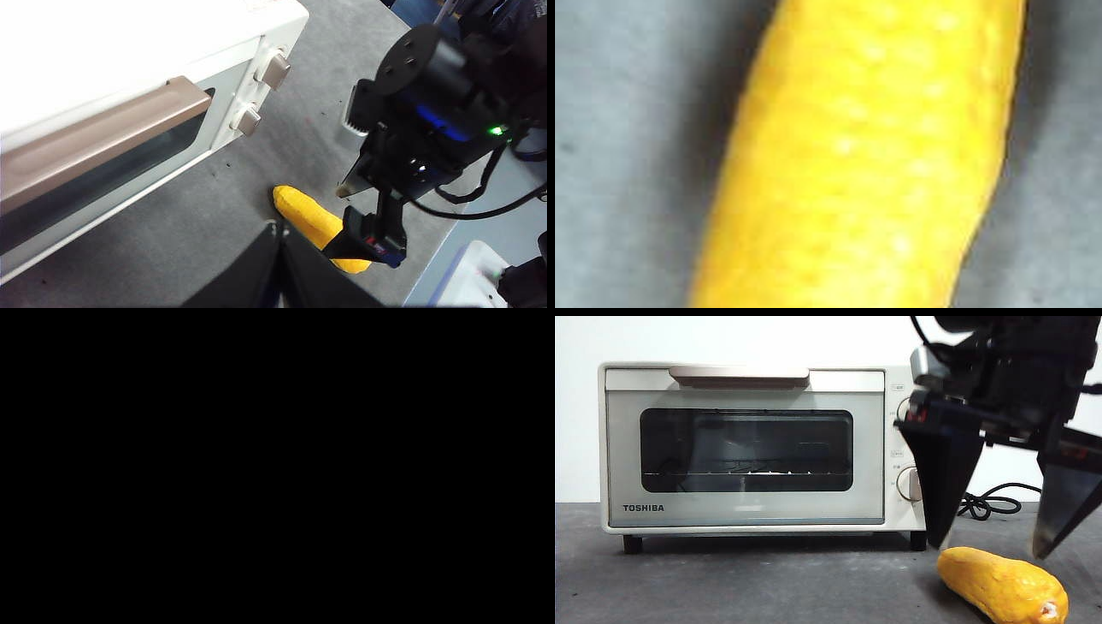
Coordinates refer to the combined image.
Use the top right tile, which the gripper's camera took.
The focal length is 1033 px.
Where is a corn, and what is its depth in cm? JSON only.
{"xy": [834, 293], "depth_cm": 13.9}
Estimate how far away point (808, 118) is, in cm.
13.9
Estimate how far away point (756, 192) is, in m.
0.14
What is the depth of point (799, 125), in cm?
14.0
